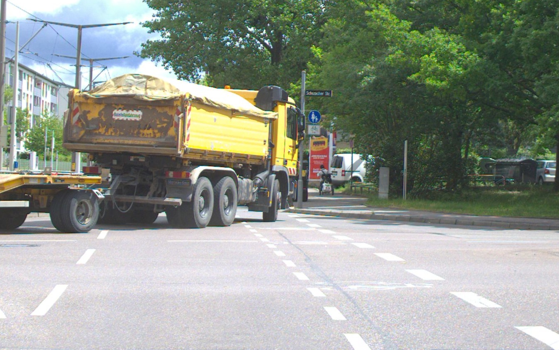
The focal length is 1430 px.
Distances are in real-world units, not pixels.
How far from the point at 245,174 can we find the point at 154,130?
423cm

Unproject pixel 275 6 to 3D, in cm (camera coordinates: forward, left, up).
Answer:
(7919, 23, 925)

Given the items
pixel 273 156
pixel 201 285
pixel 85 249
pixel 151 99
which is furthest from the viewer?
pixel 273 156

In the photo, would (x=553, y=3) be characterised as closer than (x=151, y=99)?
No

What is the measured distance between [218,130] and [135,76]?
2020mm

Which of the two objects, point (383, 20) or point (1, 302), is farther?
point (383, 20)

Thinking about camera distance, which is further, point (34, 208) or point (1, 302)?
point (34, 208)

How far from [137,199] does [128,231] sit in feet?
6.37

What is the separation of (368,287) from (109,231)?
11.8 m

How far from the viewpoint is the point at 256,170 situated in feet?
106

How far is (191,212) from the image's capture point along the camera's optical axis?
28.8 metres

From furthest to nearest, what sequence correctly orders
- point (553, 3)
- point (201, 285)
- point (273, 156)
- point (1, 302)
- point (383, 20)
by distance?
1. point (383, 20)
2. point (553, 3)
3. point (273, 156)
4. point (201, 285)
5. point (1, 302)

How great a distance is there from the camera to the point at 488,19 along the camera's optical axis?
4369 centimetres

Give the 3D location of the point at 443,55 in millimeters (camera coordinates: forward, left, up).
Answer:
(42410, -4853, 3518)

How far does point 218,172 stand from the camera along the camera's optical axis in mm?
30717

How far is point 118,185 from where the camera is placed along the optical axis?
91.8 ft

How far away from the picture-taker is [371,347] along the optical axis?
1086cm

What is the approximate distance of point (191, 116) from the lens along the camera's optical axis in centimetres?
2794

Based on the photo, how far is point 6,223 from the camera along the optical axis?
1062 inches

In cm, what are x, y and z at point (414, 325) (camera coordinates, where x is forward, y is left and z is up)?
(1244, -117, -129)

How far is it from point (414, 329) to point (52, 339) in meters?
3.07

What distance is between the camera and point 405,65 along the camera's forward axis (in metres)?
42.7

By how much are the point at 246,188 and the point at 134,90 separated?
404cm
